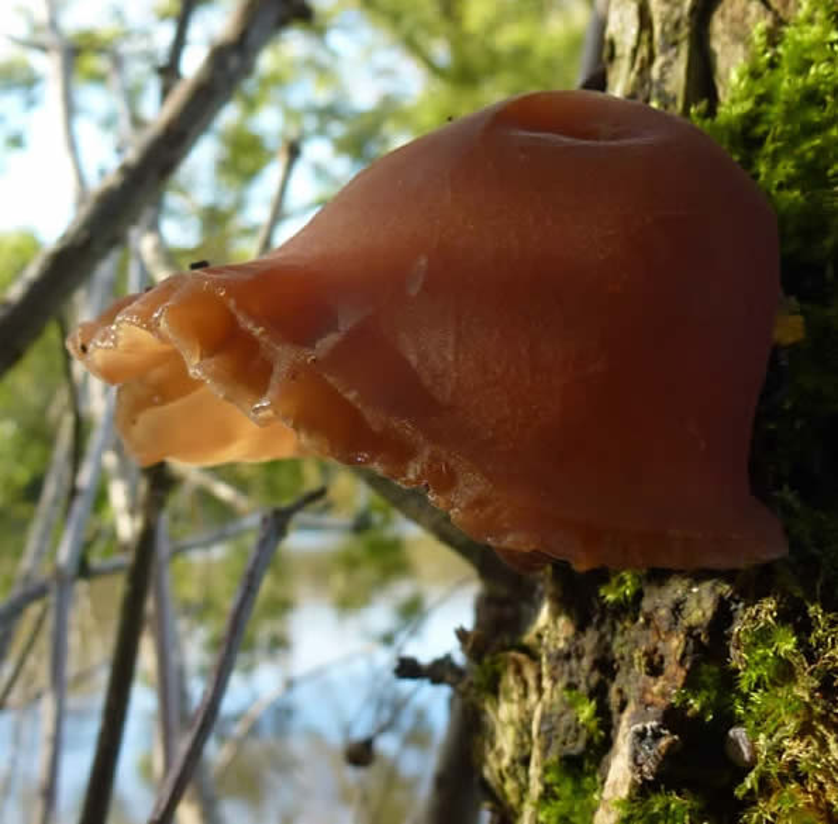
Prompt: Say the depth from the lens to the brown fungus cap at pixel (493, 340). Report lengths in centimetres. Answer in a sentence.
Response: The camera is separated from the brown fungus cap at pixel (493, 340) by 11.1 centimetres.

